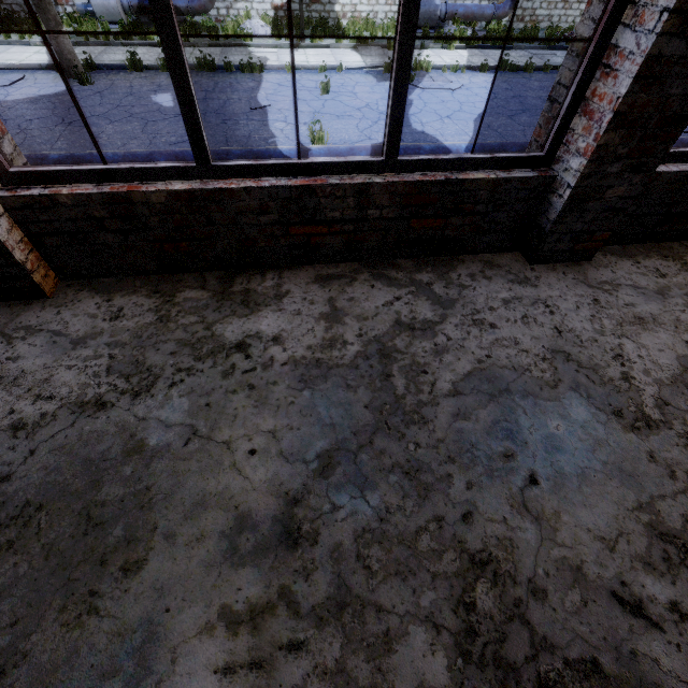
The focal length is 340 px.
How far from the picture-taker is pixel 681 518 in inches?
69.1

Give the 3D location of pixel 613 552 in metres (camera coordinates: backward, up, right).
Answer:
(-1.65, -1.00, 1.29)

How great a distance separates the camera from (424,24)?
1573 cm

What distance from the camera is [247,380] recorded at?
7.21 feet

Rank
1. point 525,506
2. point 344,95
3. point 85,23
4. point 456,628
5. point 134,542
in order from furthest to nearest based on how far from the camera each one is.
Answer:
1. point 85,23
2. point 344,95
3. point 525,506
4. point 134,542
5. point 456,628

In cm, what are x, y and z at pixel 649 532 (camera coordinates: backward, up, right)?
(-171, -94, 152)

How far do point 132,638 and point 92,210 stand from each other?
246 centimetres

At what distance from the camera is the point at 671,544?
168 centimetres

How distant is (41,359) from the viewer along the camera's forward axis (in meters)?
2.24

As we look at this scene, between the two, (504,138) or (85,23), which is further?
(85,23)

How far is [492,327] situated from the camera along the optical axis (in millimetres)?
2559

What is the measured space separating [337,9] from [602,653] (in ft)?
73.0

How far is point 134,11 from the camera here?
1423 centimetres

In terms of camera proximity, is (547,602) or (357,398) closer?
(547,602)

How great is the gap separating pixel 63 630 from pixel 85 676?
0.20m

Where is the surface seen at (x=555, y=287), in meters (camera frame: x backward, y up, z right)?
(-2.87, 0.47, 1.76)

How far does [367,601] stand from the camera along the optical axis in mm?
1498

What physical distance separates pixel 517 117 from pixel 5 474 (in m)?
11.6

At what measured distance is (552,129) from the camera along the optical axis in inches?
99.3

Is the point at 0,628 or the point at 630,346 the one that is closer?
the point at 0,628

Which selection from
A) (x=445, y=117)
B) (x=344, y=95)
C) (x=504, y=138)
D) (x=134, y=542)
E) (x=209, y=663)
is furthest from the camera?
(x=344, y=95)

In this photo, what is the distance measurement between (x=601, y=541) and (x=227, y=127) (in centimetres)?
951

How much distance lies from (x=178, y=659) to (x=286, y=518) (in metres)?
0.63
